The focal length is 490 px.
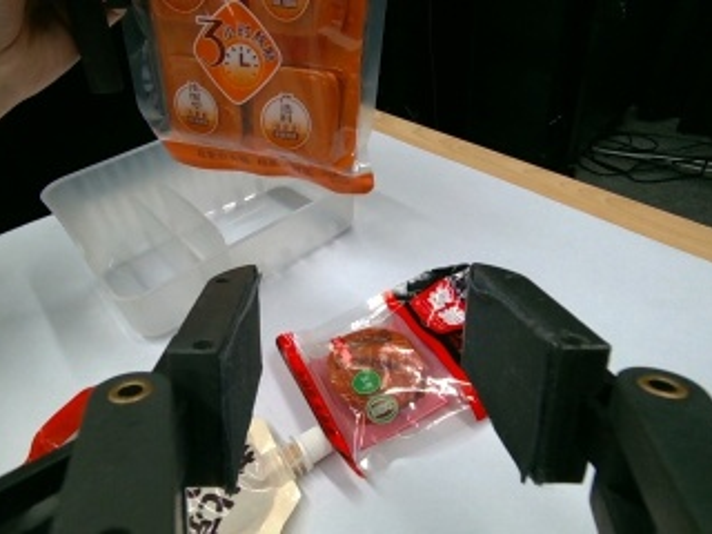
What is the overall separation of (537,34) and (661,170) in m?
0.689

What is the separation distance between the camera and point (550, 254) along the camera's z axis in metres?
0.399

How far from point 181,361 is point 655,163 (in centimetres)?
205.5

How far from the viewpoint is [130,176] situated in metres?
0.414

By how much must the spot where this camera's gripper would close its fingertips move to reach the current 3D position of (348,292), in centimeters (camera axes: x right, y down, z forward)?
(-0.7, 1.4, 27.0)

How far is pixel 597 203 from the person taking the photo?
1.540ft

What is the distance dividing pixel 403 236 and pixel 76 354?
283mm

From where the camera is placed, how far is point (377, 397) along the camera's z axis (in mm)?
281

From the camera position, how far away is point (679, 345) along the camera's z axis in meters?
0.319

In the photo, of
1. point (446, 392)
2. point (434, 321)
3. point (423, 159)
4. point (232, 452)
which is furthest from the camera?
point (423, 159)

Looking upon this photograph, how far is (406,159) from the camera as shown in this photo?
54.4 cm

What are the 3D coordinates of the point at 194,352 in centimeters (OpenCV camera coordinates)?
(-2.3, 1.2, 6.8)

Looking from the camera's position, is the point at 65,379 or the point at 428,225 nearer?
the point at 65,379

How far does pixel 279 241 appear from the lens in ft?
1.271

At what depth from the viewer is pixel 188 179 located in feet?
1.477

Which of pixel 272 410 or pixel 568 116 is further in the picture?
pixel 568 116

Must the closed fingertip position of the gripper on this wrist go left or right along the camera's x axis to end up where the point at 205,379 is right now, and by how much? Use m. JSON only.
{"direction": "left", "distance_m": 0.022}

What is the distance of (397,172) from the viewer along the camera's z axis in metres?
0.522

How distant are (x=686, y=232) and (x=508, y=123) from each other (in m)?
1.347

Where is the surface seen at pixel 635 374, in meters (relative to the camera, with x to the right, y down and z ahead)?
(0.038, 0.015, 0.069)

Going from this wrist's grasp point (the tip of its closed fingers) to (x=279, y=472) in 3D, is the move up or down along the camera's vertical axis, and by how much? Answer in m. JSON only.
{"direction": "down", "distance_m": 0.105}

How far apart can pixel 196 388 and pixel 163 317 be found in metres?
0.302

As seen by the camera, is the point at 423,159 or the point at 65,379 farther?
the point at 423,159

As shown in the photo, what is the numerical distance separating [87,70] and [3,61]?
5.1 centimetres

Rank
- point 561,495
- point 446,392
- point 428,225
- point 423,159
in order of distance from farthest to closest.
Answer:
point 423,159, point 428,225, point 446,392, point 561,495

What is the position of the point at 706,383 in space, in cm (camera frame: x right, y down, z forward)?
(20.5, 6.9, 29.7)

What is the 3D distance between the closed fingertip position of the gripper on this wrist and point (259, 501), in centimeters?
18.6
